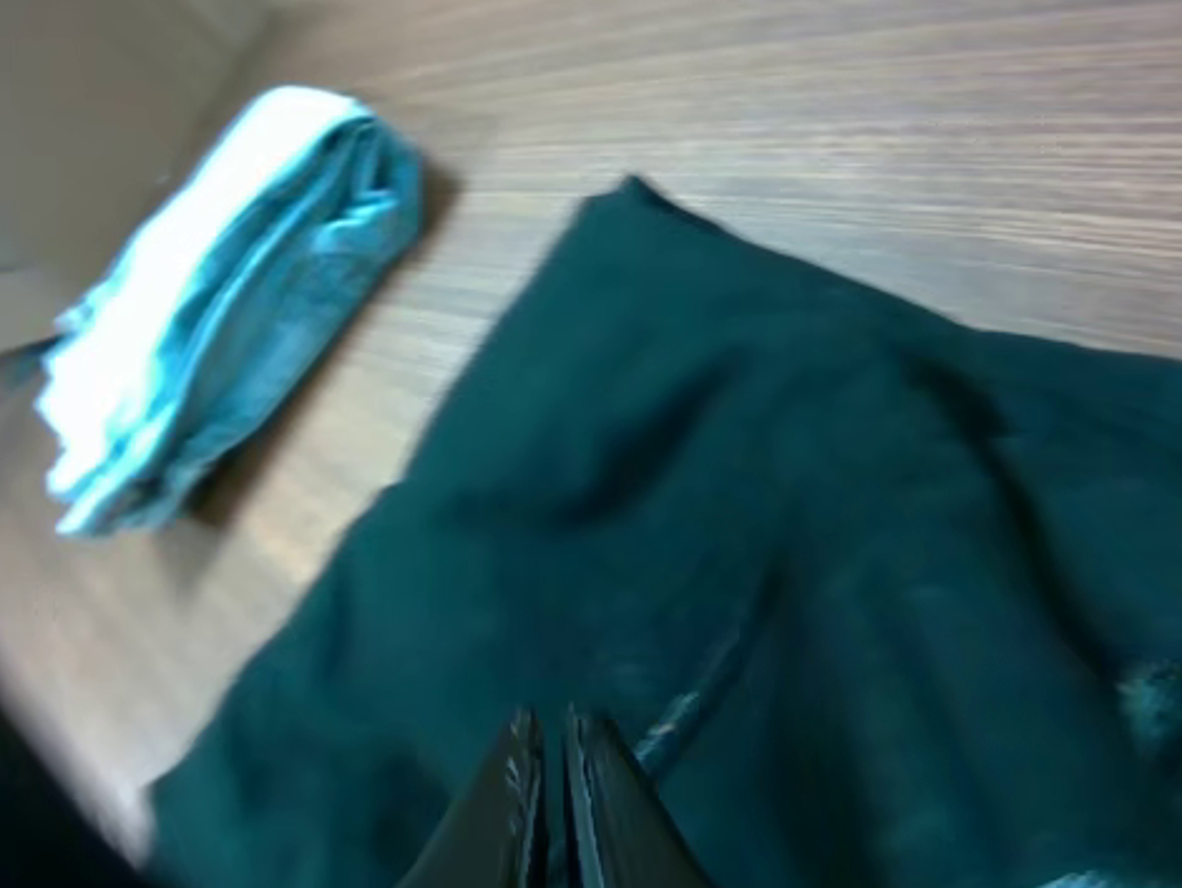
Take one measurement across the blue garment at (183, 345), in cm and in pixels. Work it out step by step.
Physical size ≈ 25.2 cm
Endpoints: (56, 494), (378, 121)
Size in pixels = √((378 − 56)² + (494 − 121)²) = 493 px
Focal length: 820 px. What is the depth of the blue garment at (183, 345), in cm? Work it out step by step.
Depth = focal length × physical size ÷ size in pixels = 820 × 25.2 ÷ 493 = 41.9 cm
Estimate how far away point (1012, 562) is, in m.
0.13
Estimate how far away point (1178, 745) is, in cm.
11.6
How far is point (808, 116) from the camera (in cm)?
29.1
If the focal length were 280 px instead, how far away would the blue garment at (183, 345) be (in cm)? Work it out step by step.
Depth = focal length × physical size ÷ size in pixels = 280 × 25.2 ÷ 493 = 14.3 cm
